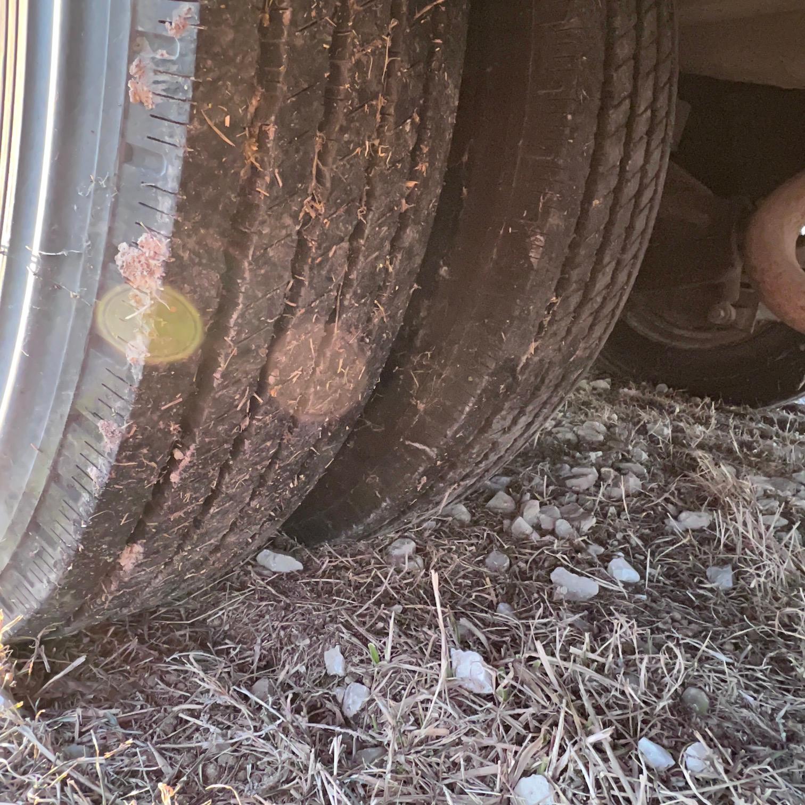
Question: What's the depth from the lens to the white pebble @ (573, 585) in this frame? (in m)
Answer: Approximately 0.905 m.

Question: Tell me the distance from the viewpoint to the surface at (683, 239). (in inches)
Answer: Around 45.1 in.

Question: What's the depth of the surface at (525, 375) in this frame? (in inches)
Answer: Around 31.2 in.

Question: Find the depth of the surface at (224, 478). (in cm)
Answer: 67.9 cm, roughly.

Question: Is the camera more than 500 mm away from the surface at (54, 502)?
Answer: Yes

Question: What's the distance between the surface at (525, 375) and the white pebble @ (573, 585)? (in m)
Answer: Roughly 0.233 m.

